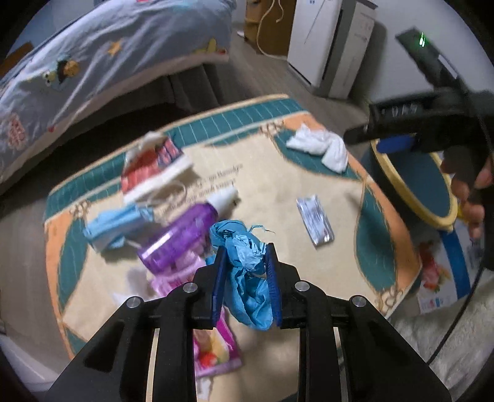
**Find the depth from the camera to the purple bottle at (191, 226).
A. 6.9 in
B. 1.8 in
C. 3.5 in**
A.

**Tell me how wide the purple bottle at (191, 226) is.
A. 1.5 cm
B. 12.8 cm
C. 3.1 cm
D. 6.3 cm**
C.

